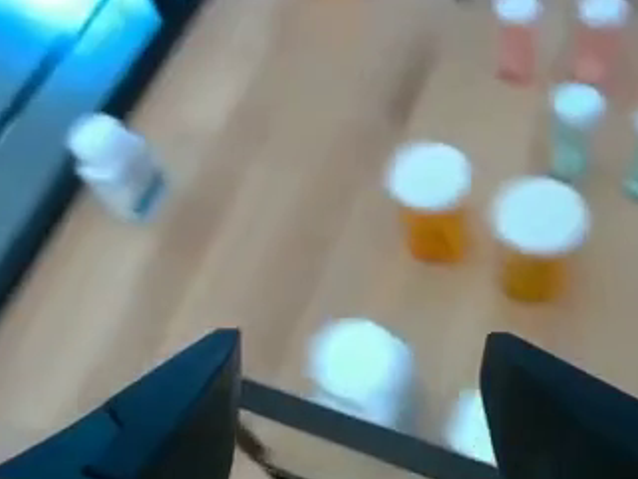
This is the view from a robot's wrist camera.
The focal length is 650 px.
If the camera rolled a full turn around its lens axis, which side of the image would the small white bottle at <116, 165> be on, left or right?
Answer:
left
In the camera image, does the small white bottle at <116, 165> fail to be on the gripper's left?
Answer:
no
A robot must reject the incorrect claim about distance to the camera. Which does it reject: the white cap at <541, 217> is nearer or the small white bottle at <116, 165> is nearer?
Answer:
the small white bottle is nearer
